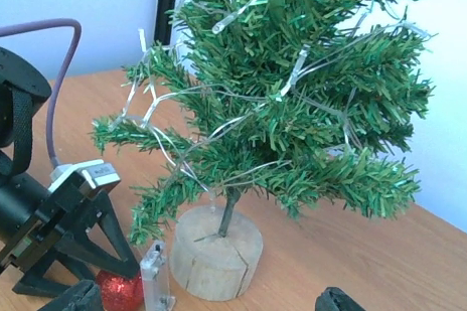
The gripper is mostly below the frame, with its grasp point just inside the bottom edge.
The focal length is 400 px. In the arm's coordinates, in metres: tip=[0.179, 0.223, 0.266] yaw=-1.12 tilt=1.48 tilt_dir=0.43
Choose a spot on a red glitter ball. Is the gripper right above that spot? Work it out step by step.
Red glitter ball: pixel (122, 294)
Spot straight below the gripper: below the image
Gap right in the image ≈ -0.040 m
Gap up in the image ≈ 0.166 m
Image right, in the arm's axes = (cos(yaw), sin(yaw)) = (cos(-1.12), sin(-1.12)) = (0.436, -0.900)
Image up, in the arm's axes = (-sin(yaw), cos(yaw)) = (0.900, 0.436)
Move = gap right × image right + gap up × image up = -0.040 × (0.436, -0.900) + 0.166 × (0.900, 0.436) = (0.132, 0.108) m
Target = tip + move = (0.179, 0.223) + (0.132, 0.108) = (0.311, 0.331) m
Length of the move = √(0.132² + 0.108²) = 0.171 m
Lined up (within 0.02 m)? 0.171 ≥ 0.02, so no
